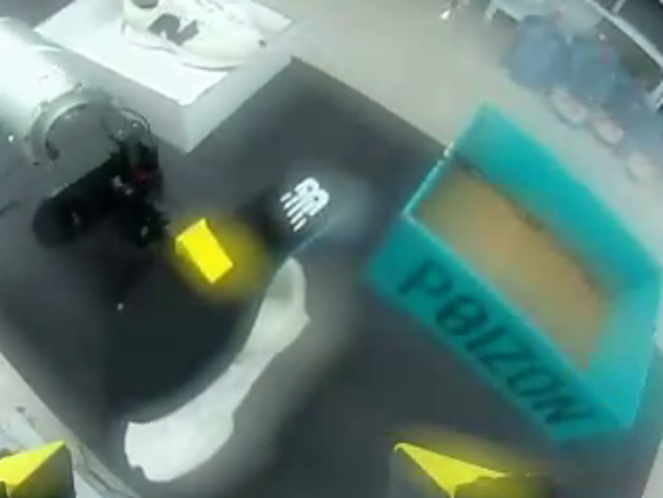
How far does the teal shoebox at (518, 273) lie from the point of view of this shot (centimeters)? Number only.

67.3

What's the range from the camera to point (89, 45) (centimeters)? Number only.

71.3

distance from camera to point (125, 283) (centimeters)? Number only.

53.5

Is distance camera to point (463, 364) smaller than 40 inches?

Yep.

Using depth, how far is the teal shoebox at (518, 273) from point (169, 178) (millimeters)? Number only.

556

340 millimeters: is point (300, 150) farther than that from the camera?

Yep.

